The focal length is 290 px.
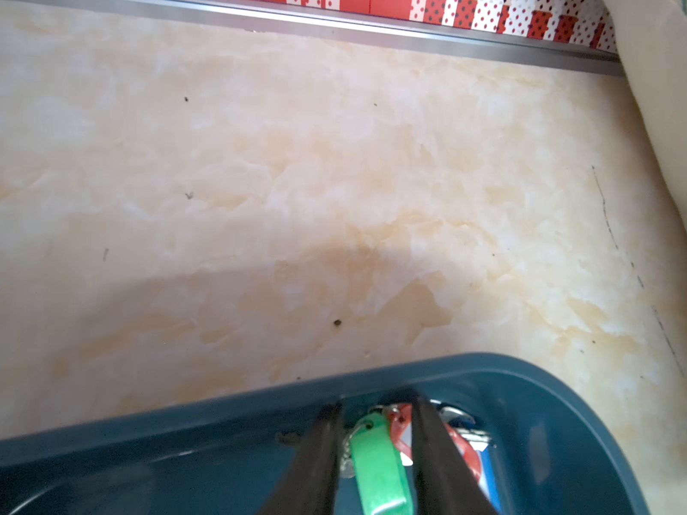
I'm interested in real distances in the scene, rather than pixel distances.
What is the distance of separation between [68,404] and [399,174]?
0.654 ft

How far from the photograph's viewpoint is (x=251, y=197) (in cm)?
17.9

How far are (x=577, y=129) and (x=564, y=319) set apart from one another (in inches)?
6.11

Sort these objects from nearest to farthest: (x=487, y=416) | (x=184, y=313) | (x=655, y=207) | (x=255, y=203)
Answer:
(x=487, y=416) < (x=184, y=313) < (x=255, y=203) < (x=655, y=207)

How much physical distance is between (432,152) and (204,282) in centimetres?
16.3

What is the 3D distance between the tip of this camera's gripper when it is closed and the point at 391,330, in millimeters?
65

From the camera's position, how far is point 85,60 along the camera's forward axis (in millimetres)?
201

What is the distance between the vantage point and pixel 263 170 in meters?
0.18

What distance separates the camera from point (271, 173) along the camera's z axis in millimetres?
185

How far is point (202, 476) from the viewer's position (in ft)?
0.43

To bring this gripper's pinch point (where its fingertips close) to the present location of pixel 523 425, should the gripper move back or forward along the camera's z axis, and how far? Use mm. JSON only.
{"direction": "forward", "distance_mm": 22}

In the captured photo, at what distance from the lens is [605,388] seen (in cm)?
15.4

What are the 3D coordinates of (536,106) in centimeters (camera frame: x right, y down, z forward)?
(16.0, -11.7, 22.2)

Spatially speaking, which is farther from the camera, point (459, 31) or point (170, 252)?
point (459, 31)

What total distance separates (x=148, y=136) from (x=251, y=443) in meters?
0.17

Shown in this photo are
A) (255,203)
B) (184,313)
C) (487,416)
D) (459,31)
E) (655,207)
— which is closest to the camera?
(487,416)

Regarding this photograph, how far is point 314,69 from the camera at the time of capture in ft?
0.70

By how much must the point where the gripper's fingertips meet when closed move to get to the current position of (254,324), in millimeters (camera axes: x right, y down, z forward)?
(-55, -18, 59)

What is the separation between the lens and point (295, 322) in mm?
155

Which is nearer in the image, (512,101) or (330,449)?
(330,449)

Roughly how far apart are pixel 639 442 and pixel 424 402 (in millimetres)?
162

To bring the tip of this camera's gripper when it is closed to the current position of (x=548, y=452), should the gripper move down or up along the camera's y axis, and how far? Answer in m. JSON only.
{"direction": "down", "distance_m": 0.025}

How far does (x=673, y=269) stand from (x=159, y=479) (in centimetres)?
32.5

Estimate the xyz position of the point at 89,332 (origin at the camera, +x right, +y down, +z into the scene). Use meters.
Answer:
(-0.117, 0.033, 0.150)

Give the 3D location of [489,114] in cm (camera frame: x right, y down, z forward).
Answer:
(11.5, -10.6, 21.5)

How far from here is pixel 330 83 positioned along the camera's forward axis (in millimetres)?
212

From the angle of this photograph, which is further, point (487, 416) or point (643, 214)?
point (643, 214)
